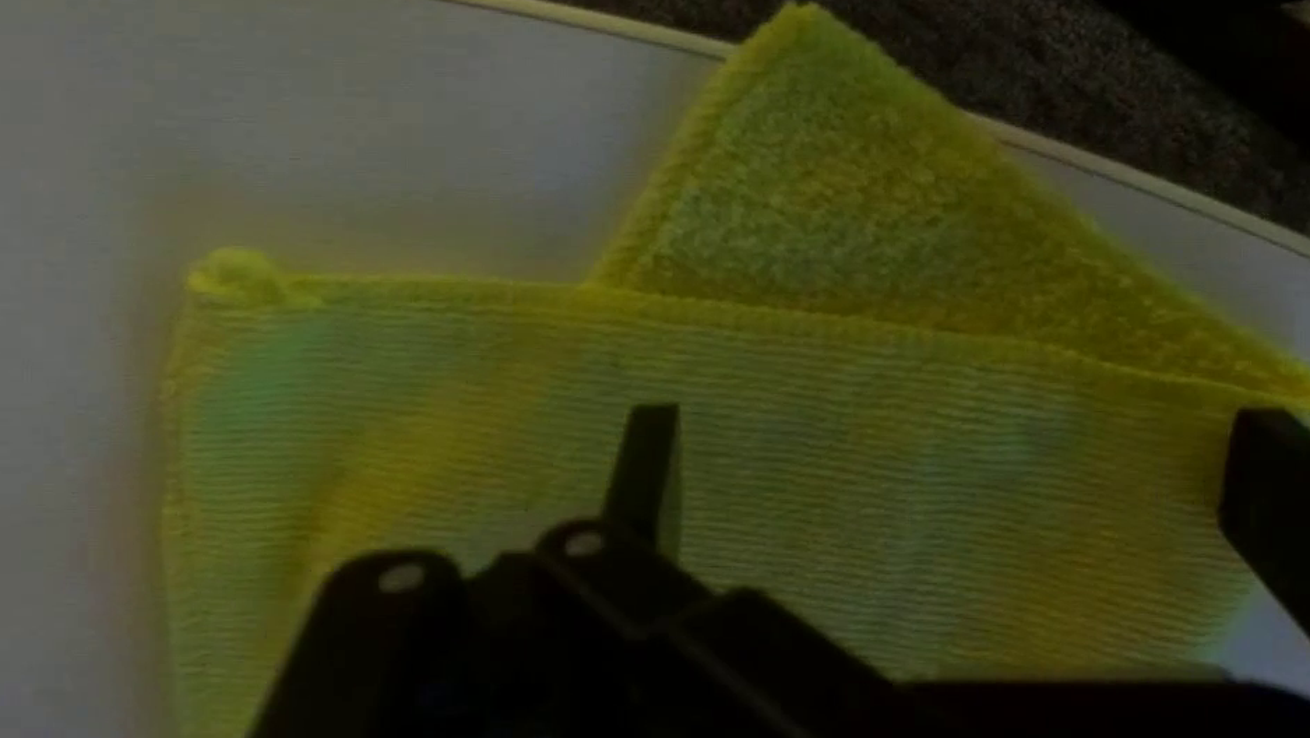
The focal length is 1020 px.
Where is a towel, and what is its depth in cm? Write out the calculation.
Position in the image: (960, 392)
Endpoints: (171, 444), (1200, 304)
Span in pixels = √((1200 − 171)² + (444 − 304)²) = 1038 px
Physical span ≈ 18.3 cm
Distance from the camera = focal length × physical span / span in pixels = 1020 × 18.3 / 1038 = 18.0 cm
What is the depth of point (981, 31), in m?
0.87
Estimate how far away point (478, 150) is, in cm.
17.5
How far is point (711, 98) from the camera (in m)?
0.17
